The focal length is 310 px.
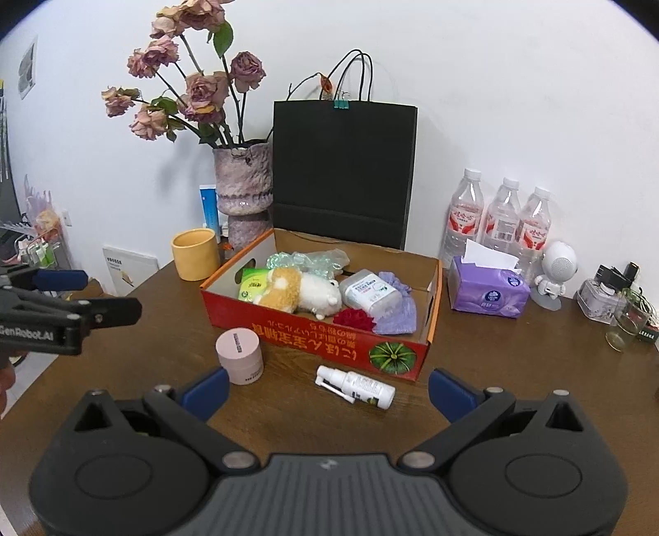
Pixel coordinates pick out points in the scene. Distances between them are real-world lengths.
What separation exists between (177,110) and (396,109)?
452mm

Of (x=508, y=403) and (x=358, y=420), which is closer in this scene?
(x=508, y=403)

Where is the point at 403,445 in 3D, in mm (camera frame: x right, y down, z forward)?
(83, 165, 308)

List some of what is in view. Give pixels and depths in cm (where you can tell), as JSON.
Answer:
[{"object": "purple tissue pack", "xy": [487, 288], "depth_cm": 46.9}, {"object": "red cardboard box", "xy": [312, 334], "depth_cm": 39.2}, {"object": "glass", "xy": [626, 325]}, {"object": "pink jar", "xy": [240, 351], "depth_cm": 35.6}, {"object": "white spray bottle", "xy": [358, 385], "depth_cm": 34.8}]

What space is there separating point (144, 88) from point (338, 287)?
2.731 ft

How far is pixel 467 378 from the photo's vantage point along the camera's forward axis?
38.5 centimetres

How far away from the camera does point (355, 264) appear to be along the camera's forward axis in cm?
57.5

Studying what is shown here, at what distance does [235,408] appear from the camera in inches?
13.55

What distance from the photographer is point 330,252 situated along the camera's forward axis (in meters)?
0.555

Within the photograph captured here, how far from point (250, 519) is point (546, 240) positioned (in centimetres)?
69.1

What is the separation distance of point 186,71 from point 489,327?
2.968ft

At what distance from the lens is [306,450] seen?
0.303 metres

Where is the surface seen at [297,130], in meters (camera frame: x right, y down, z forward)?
(-0.056, -0.293, 0.481)

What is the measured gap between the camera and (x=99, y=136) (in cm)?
77.3

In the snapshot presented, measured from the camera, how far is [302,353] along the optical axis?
0.426 meters

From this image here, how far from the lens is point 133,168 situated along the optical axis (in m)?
0.802

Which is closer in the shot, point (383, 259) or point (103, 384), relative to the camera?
point (103, 384)

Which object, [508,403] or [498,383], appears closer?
[508,403]
